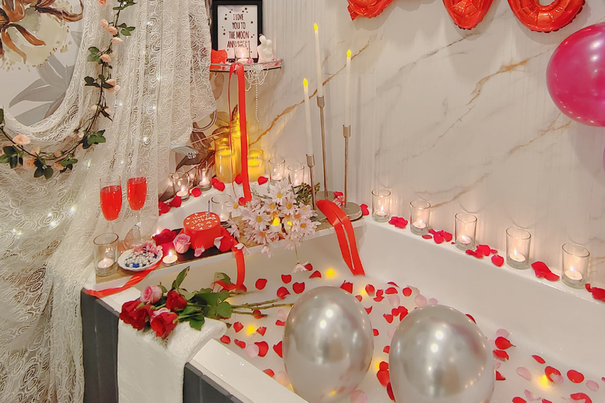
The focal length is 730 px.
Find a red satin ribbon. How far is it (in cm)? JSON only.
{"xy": [242, 125], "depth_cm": 216.4}
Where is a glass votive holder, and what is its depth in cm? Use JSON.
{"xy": [575, 265], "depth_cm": 184.5}
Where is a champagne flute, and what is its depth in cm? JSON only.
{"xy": [137, 199], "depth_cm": 188.2}
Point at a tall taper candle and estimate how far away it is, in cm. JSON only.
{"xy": [308, 119], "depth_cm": 214.9}
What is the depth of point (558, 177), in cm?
186.4
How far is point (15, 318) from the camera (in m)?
1.809
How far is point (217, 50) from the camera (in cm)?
237.2
